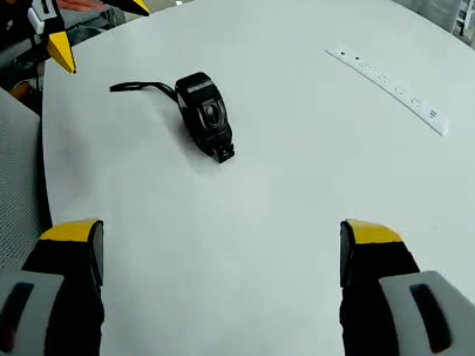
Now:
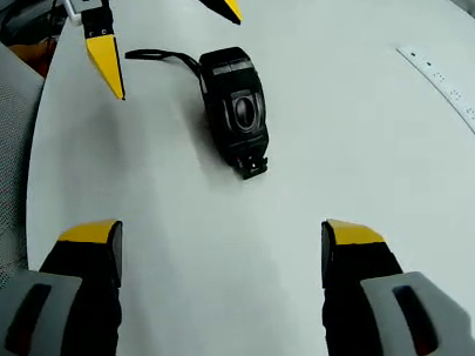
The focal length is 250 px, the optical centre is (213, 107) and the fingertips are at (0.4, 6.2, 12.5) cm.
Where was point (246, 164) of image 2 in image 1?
[219, 151]
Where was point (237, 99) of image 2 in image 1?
[206, 106]
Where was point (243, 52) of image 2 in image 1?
[205, 75]
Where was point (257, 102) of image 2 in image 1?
[220, 107]
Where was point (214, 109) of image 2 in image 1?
[190, 118]
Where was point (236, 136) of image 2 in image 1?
[209, 132]
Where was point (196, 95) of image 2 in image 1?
[174, 112]
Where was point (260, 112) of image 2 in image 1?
[223, 113]
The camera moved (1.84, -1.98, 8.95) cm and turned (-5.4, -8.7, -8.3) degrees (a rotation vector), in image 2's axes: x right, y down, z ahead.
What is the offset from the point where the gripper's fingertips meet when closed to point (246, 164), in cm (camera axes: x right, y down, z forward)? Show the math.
In image 1: (219, 151)
Lens distortion: small
Corrected for the turn = (219, 151) rotated by (5.4, 8.7, 8.3) degrees = (252, 131)
Parallax in y = 131 - 164 = -33 px
Pixels from centre = 131 - 107 = 24 px
Depth = (focal length * move down - pixels from centre * move ahead) / parallax = (250 * (-1.98) - 24 * 8.95) / (-33) = (-495 - 214.8) / (-33) = -709.8 / (-33) = 21.5 cm
Right of the camera = (x - centre x) * depth / focal length = (246 - 213) * 21.5 / 250 = 2.8 cm
Down from the camera = (y - centre y) * depth / focal length = (164 - 107) * 21.5 / 250 = 4.9 cm
Offset = (right, down, depth) - fingertips = (2.8, 4.9, 21.5) - (0.4, 6.2, 12.5) = (2.4, -1.3, 9.0) cm
Is that point where the fingertips would close? no
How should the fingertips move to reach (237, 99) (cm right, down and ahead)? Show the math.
In image 1: (206, 106)
Lens distortion: small
Corrected for the turn = (206, 106) rotated by (5.4, 8.7, 8.3) degrees = (246, 84)
Parallax in y = 84 - 99 = -15 px
Pixels from centre = 84 - 107 = -23 px
Depth = (focal length * move down - pixels from centre * move ahead) / parallax = (250 * (-1.98) - (-23) * 8.95) / (-15) = (-495 - (-205.85)) / (-15) = -289.15 / (-15) = 19.3 cm
Right of the camera = (x - centre x) * depth / focal length = (237 - 213) * 19.3 / 250 = 1.9 cm
Down from the camera = (y - centre y) * depth / focal length = (99 - 107) * 19.3 / 250 = -0.6 cm
Offset = (right, down, depth) - fingertips = (1.9, -0.6, 19.3) - (0.4, 6.2, 12.5) = (1.5, -6.8, 6.8) cm
Is that point where the fingertips would close? no
